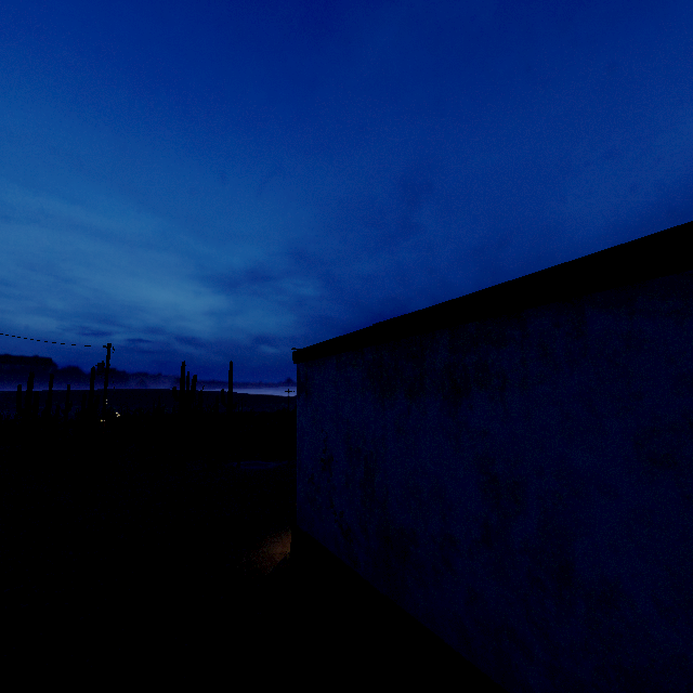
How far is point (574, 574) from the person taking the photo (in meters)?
2.51

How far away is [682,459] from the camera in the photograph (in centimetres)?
204

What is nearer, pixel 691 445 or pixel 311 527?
pixel 691 445

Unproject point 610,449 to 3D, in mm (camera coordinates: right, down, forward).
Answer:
(1795, 704, 2359)

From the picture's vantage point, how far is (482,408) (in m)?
3.26

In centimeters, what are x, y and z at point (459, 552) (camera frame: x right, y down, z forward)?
(111, 202, 339)

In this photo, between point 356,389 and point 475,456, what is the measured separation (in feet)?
7.26

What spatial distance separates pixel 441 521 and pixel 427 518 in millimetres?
214

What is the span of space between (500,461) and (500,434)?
24 cm

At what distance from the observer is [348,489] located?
5.23 m

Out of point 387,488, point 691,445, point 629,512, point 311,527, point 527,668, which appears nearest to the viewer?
point 691,445

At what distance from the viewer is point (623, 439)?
90.6 inches

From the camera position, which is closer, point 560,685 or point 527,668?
point 560,685

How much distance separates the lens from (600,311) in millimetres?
2459

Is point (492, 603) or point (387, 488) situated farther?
point (387, 488)

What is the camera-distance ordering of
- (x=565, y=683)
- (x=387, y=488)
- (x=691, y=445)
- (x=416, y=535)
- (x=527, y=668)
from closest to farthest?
(x=691, y=445), (x=565, y=683), (x=527, y=668), (x=416, y=535), (x=387, y=488)

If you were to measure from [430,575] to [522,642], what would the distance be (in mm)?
1043

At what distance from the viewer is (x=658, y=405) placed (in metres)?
2.15

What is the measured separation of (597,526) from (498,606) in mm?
1247

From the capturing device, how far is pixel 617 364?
7.71 ft

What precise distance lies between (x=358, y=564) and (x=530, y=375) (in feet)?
12.2

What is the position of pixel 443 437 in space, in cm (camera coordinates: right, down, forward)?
(102, 97, 366)

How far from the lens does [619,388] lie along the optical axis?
2332 millimetres
